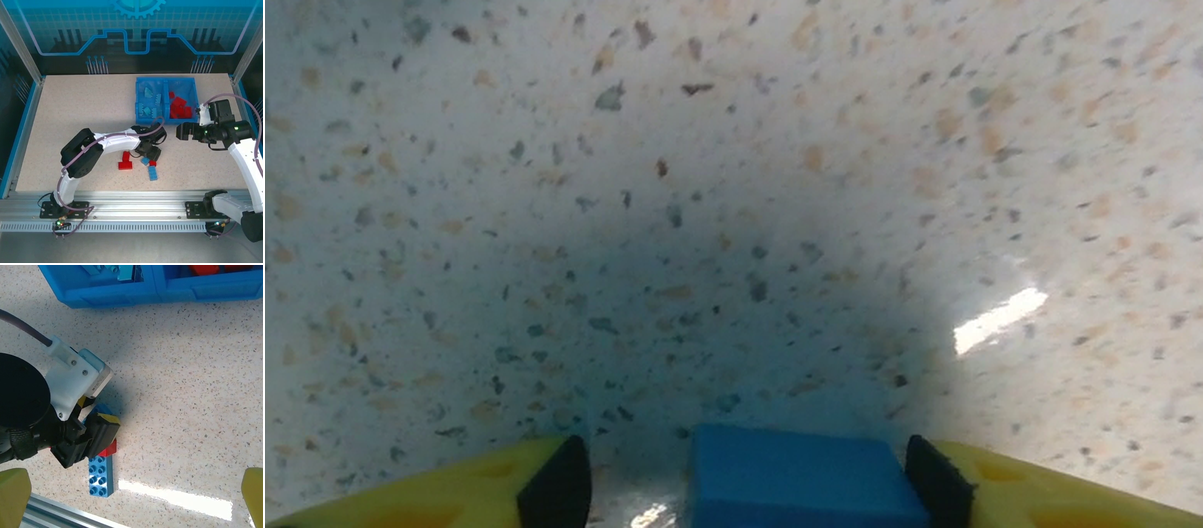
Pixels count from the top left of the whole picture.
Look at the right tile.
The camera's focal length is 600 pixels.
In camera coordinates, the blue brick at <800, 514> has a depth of 8cm.
